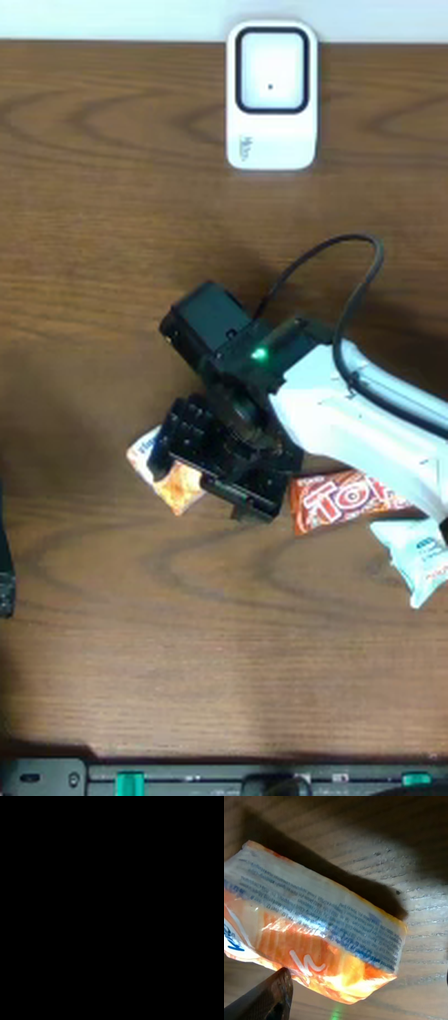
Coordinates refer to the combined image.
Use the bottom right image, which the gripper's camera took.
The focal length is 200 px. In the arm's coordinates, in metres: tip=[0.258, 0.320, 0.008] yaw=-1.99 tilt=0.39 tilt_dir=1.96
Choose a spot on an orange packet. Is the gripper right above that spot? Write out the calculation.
Orange packet: pixel (303, 927)
Where the gripper would land: (363, 981)
Error right in the image ≈ -0.020 m
Error up in the image ≈ 0.036 m
Image right, in the arm's axes = (cos(yaw), sin(yaw)) = (cos(-1.99), sin(-1.99)) = (-0.407, -0.913)
Image up, in the arm's axes = (-sin(yaw), cos(yaw)) = (0.913, -0.407)
Move = error right × image right + error up × image up = -0.020 × (-0.407, -0.913) + 0.036 × (0.913, -0.407) = (0.041, 0.004) m
New position = tip + move = (0.258, 0.320) + (0.041, 0.004) = (0.299, 0.324) m
Distance to move = √(0.041² + 0.004²) = 0.041 m
Lined up (within 0.02 m)? 0.041 ≥ 0.02, so no
